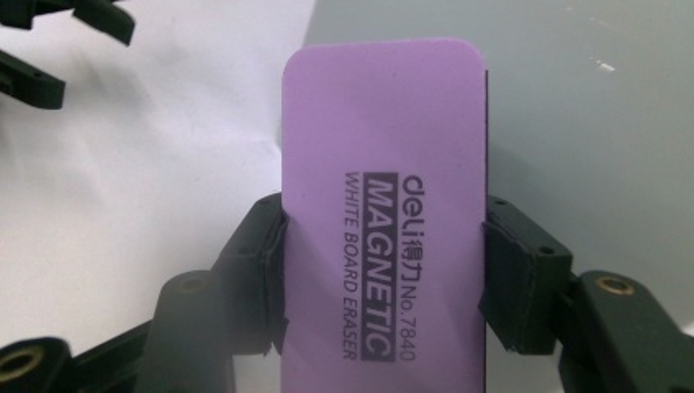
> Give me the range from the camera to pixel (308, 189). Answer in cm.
Around 8.0 cm.
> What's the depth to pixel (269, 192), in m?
Around 0.238 m.
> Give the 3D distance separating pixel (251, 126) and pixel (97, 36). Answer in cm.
Around 21.1 cm.
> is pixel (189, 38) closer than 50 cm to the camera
Yep.
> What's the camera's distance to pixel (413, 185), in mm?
Around 77 mm.
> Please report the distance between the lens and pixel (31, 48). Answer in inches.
Around 13.1 in.
